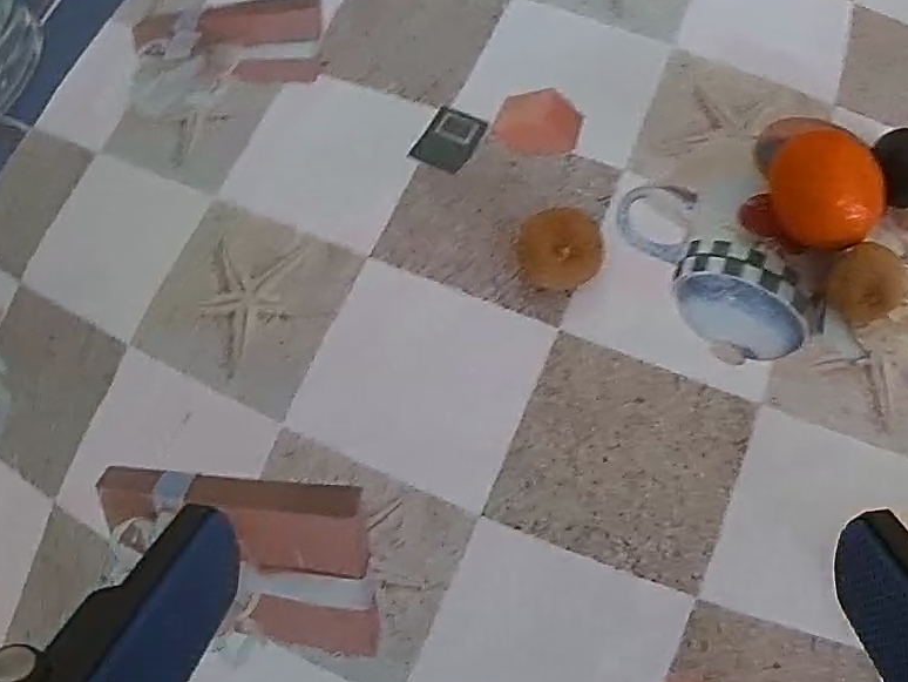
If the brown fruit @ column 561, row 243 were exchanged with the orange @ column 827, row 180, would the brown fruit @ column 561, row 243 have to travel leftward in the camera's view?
no

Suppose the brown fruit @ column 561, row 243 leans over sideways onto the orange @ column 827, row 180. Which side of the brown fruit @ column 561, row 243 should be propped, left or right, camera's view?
right

